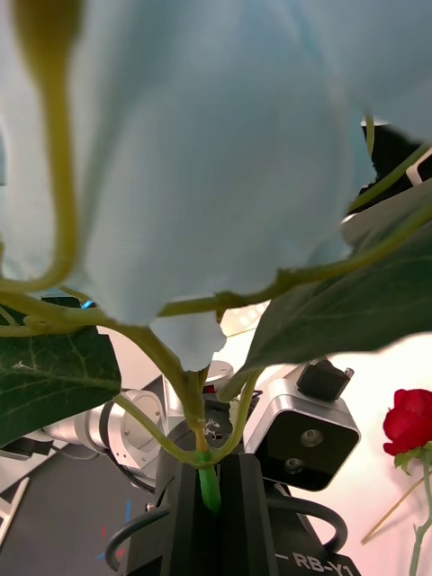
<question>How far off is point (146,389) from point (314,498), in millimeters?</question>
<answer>I'd say 2421 mm.</answer>
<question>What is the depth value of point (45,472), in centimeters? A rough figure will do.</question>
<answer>264 cm.</answer>
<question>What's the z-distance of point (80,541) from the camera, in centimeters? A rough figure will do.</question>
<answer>Point (80,541) sits about 182 cm away.</answer>
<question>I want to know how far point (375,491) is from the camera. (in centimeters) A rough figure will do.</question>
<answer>The camera is 41 cm from point (375,491).</answer>
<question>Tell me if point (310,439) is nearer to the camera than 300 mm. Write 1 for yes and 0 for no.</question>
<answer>1</answer>
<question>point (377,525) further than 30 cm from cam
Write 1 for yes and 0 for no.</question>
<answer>1</answer>
